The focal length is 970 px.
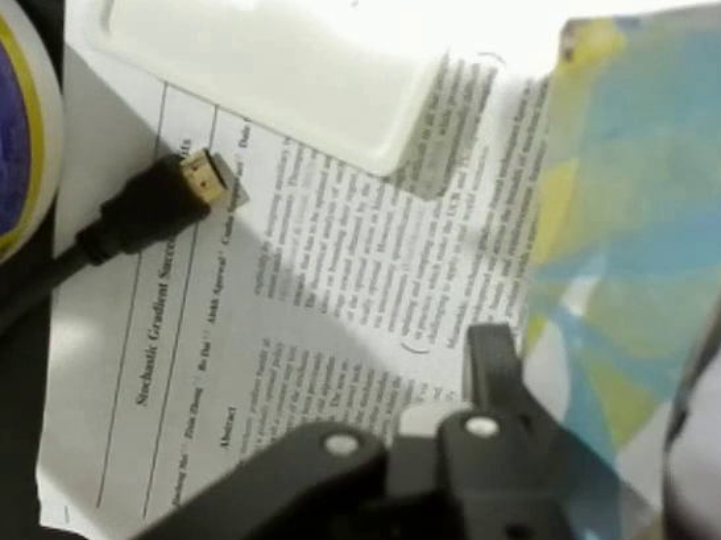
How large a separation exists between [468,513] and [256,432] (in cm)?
21.9

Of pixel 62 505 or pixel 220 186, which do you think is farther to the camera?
pixel 62 505

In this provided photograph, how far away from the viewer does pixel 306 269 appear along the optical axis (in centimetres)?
29.3

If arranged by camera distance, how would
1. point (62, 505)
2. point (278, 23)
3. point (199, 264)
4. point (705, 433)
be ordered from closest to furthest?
point (705, 433) → point (278, 23) → point (199, 264) → point (62, 505)

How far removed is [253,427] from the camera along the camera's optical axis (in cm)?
31.3

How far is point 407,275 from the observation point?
289 mm

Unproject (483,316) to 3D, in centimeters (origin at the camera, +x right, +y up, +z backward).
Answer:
(3.6, -1.4, -28.9)

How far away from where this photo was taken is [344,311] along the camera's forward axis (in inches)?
11.64

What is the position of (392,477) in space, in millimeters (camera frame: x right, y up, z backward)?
(4, -27, -124)

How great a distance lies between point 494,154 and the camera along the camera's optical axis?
27.4cm

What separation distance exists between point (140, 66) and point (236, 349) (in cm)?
9.1

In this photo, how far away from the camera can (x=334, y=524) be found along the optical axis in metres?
0.11

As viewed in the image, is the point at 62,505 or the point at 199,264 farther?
the point at 62,505

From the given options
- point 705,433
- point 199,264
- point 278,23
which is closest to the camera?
point 705,433

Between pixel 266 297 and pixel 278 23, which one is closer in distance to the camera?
pixel 278 23

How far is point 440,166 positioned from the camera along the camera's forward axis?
0.28 metres

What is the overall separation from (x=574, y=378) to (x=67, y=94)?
0.20 meters

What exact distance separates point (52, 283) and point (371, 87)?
119 millimetres

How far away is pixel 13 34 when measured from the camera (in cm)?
26.5

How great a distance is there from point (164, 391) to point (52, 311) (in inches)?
1.75

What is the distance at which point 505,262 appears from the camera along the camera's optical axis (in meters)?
0.28

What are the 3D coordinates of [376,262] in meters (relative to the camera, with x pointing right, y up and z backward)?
(0.005, 0.002, -0.289)

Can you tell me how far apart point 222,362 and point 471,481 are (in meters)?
0.20
